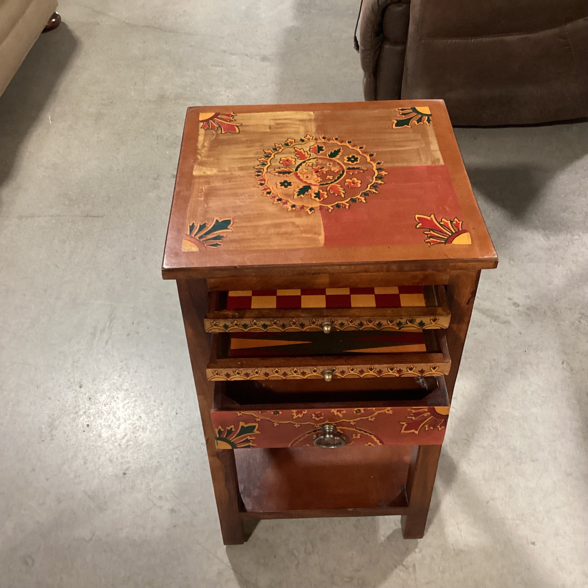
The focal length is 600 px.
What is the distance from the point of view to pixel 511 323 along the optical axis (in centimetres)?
142

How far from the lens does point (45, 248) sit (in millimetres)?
1616

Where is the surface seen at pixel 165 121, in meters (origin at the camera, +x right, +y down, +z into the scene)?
(-0.43, -0.57, 2.00)

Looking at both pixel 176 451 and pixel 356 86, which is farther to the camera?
pixel 356 86

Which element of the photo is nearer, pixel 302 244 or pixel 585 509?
pixel 302 244

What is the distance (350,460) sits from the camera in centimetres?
110

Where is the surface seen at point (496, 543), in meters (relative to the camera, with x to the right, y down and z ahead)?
(0.36, 0.45, 1.08)

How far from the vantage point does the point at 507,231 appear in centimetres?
161

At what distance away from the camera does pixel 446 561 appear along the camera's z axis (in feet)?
3.49

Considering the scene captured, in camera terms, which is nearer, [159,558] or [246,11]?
[159,558]

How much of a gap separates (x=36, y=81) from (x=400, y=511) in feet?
6.45

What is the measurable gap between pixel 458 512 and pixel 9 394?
0.96 metres

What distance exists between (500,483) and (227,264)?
76 centimetres

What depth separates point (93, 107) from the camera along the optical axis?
207 cm

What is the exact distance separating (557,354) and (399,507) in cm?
57

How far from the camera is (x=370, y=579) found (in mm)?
1044

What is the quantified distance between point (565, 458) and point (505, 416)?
14cm

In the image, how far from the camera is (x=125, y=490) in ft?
3.80

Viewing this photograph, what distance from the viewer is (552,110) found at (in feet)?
5.83

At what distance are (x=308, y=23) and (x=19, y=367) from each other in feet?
5.89

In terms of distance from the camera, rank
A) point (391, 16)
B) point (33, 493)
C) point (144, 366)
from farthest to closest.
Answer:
1. point (391, 16)
2. point (144, 366)
3. point (33, 493)

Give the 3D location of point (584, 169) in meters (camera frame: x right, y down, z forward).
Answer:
(0.85, -0.36, 1.76)

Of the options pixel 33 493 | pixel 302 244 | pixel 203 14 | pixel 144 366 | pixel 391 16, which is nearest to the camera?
pixel 302 244
